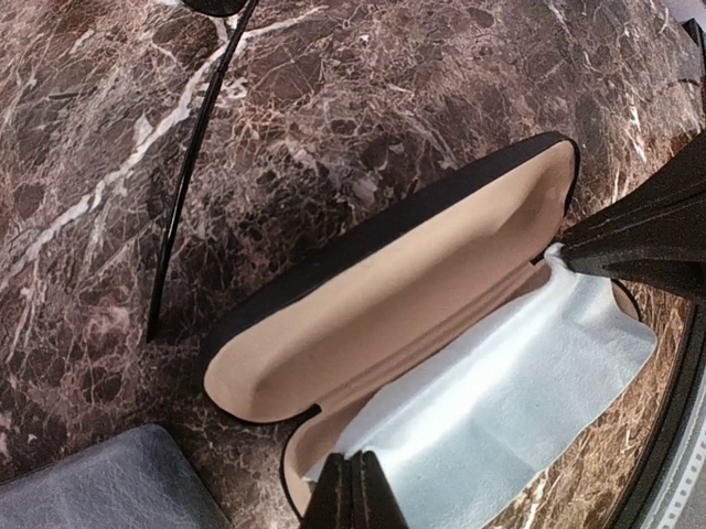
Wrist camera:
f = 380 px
Report the depth value at the cloth at (496, 409). Roughly is fine. Spell it out. one hundred eight millimetres
Report the depth value at the surface at (425, 391). Roughly is fine. Spell it out. one hundred millimetres
Report the depth value at the surface at (140, 122). Roughly is fine. Spell it out. one hundred thirty-four millimetres
Report the depth value at the surface at (440, 127). Roughly is fine. Spell it out. one hundred sixty-one millimetres
Report the depth value at the surface at (162, 31). Roughly is fine. Spell it out. one hundred thirty-eight millimetres
Report the depth value at the surface at (35, 382). Roughly is fine. Spell it out. one hundred fifteen millimetres
From the camera, how far is the surface at (84, 101)? Roughly is fine. Spell it out. one hundred twenty-nine millimetres
